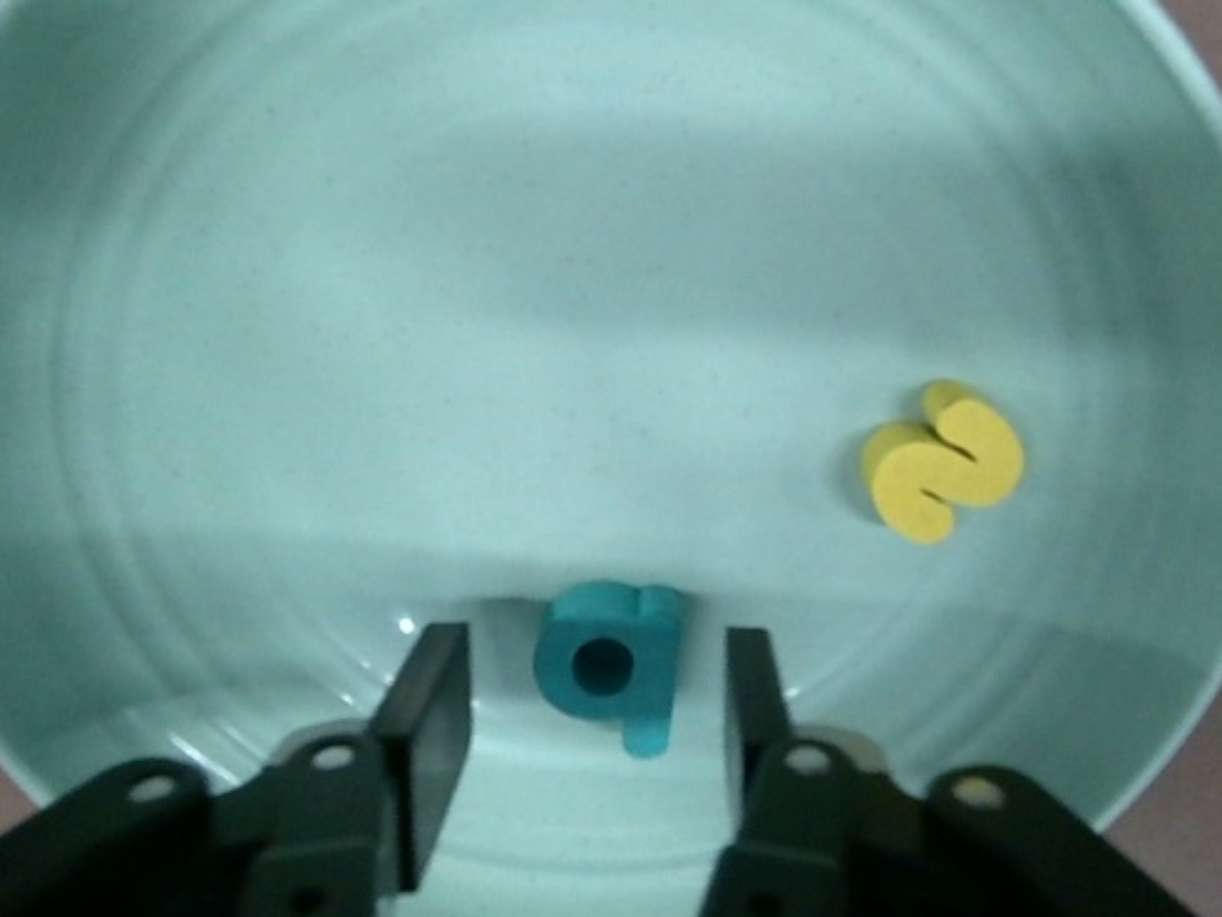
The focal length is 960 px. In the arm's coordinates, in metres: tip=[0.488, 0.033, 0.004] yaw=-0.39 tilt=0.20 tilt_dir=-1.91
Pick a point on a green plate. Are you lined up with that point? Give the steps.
Green plate: pixel (160, 182)
Going straight down, the gripper lands at: (601, 682)
Error right in the image ≈ -0.059 m
Error up in the image ≈ 0.087 m
Image right, in the arm's axes = (cos(yaw), sin(yaw)) = (cos(-0.39), sin(-0.39)) = (0.925, -0.380)
Image up, in the arm's axes = (-sin(yaw), cos(yaw)) = (0.380, 0.925)
Move = error right · image right + error up · image up = -0.059 · (0.925, -0.380) + 0.087 · (0.380, 0.925) = (-0.022, 0.103) m
New position = tip + move = (0.488, 0.033) + (-0.022, 0.103) = (0.466, 0.136) m
Distance to move = √((-0.022)² + 0.103²) = 0.105 m
Lined up (within 0.02 m)? 0.105 ≥ 0.02, so no
